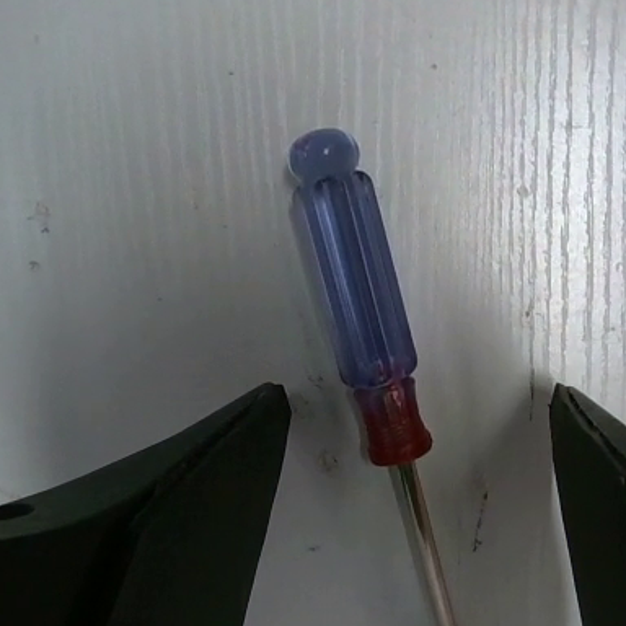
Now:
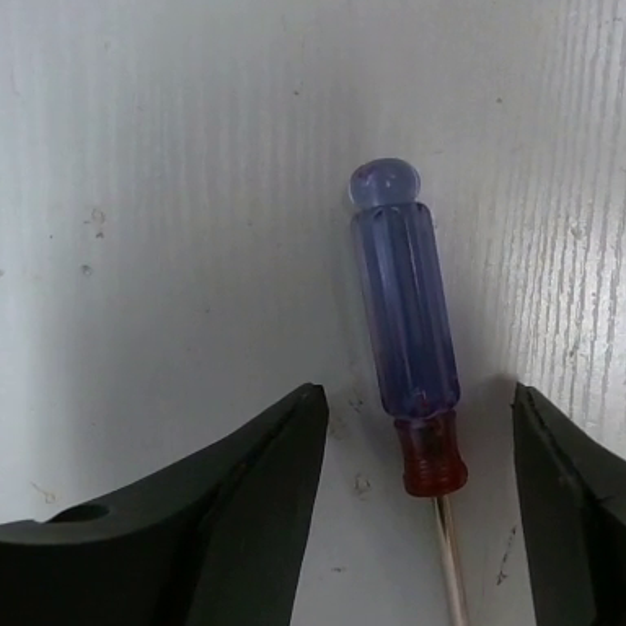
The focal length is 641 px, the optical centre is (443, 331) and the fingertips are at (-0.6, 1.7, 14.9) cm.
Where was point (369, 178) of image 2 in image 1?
[306, 148]
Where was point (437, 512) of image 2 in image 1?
[403, 480]
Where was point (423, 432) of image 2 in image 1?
[382, 401]
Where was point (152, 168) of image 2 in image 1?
[92, 158]
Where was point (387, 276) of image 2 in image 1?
[333, 246]
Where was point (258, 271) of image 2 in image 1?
[207, 254]
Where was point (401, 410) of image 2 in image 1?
[359, 380]
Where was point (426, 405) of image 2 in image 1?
[383, 373]
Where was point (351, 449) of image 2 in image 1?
[315, 427]
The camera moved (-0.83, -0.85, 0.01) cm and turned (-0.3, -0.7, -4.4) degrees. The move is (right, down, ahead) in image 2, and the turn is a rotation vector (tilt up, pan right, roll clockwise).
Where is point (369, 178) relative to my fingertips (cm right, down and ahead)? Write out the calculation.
Same point in image 1: (306, 148)
Lens distortion: small
Corrected for the turn = (306, 148) rotated by (0.3, 0.7, 4.4) degrees = (328, 135)
Shift in y = 135 - 178 = -43 px
Pixels from centre = 135 - 331 = -196 px
Depth = (focal length * move down - pixels from centre * move ahead) / shift = (641 * (-0.85) - (-196) * 0.01) / (-43) = (-544.85 - (-1.96)) / (-43) = -542.89 / (-43) = 12.6 cm
Right of the camera = (x - centre x) * depth / focal length = (369 - 443) * 12.6 / 641 = -1.5 cm
Down from the camera = (y - centre y) * depth / focal length = (178 - 331) * 12.6 / 641 = -3.0 cm
From the fingertips = (right, down, depth) - fingertips = (-1.5, -3.0, 12.6) - (-0.6, 1.7, 14.9) = (-0.9, -4.7, -2.3) cm
Between the fingers? no
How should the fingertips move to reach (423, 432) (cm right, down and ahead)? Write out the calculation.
Same point in image 1: (382, 401)
Lens distortion: small
Corrected for the turn = (382, 401) rotated by (0.3, 0.7, 4.4) degrees = (385, 393)
Shift in y = 393 - 432 = -39 px
Pixels from centre = 393 - 331 = 62 px
Depth = (focal length * move down - pixels from centre * move ahead) / shift = (641 * (-0.85) - 62 * 0.01) / (-39) = (-544.85 - 0.62) / (-39) = -545.47 / (-39) = 14.0 cm
Right of the camera = (x - centre x) * depth / focal length = (423 - 443) * 14.0 / 641 = -0.4 cm
Down from the camera = (y - centre y) * depth / focal length = (432 - 331) * 14.0 / 641 = 2.2 cm
From the fingertips = (right, down, depth) - fingertips = (-0.4, 2.2, 14.0) - (-0.6, 1.7, 14.9) = (0.2, 0.5, -0.9) cm
Between the fingers? yes
